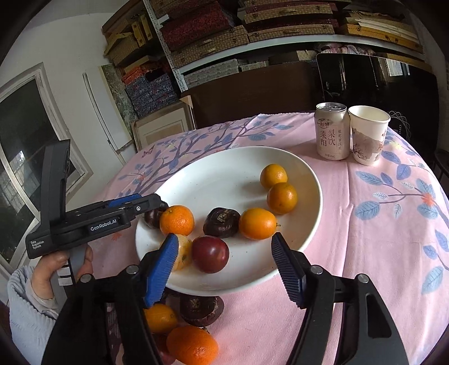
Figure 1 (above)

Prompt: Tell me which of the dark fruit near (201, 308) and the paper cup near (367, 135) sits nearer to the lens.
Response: the dark fruit

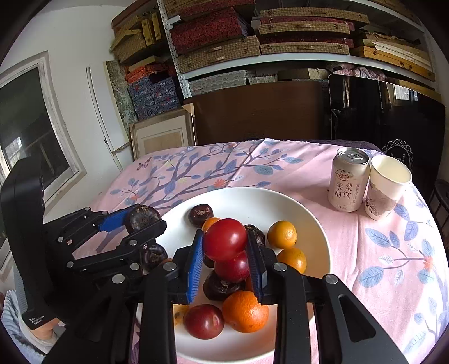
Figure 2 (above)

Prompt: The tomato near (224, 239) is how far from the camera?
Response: 4.3 in

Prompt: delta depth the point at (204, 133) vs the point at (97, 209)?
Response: 29.5 in

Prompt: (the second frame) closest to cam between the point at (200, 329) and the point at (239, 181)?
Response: the point at (200, 329)

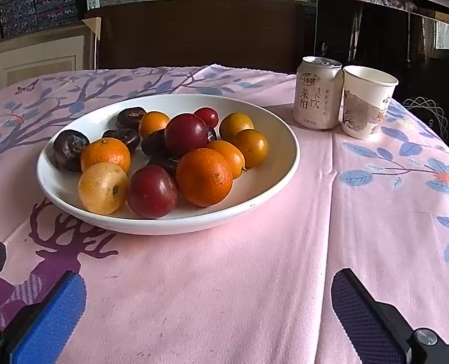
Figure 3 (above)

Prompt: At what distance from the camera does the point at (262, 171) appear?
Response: 11.5 in

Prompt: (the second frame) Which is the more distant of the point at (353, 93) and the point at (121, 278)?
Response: the point at (353, 93)

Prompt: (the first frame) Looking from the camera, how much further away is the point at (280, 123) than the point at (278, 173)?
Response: 7.5 in

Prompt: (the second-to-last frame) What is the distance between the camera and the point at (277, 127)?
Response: 37.9 in

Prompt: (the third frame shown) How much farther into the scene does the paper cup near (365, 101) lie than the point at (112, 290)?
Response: 5.9 in

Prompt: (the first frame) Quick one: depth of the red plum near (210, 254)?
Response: 6.1 in

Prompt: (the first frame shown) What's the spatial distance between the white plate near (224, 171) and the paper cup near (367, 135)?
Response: 9.8 in

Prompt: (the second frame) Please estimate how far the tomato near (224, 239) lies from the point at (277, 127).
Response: 39.3 in

